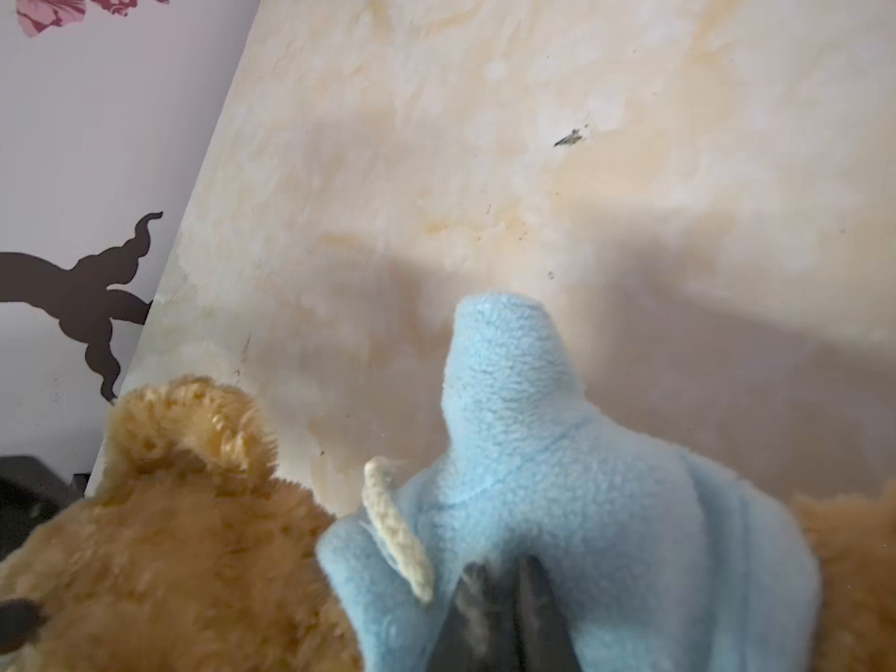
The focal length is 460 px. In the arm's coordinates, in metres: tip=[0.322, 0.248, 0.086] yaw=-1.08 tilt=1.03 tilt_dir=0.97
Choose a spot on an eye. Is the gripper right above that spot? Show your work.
Eye: at (16, 625)
Going straight down, the gripper lands at: (493, 583)
Error right in the picture ≈ -0.085 m
Error up in the picture ≈ -0.008 m
Picture right, in the arm's axes = (cos(yaw), sin(yaw)) = (cos(-1.08), sin(-1.08)) = (0.471, -0.882)
Picture up, in the arm's axes = (-sin(yaw), cos(yaw)) = (0.882, 0.471)
Move = error right × picture right + error up × picture up = -0.085 × (0.471, -0.882) + (-0.008) × (0.882, 0.471) = (-0.047, 0.071) m
Target = tip + move = (0.322, 0.248) + (-0.047, 0.071) = (0.275, 0.319) m
Length of the move = √((-0.047)² + 0.071²) = 0.085 m
Lined up (within 0.02 m)? 0.085 ≥ 0.02, so no
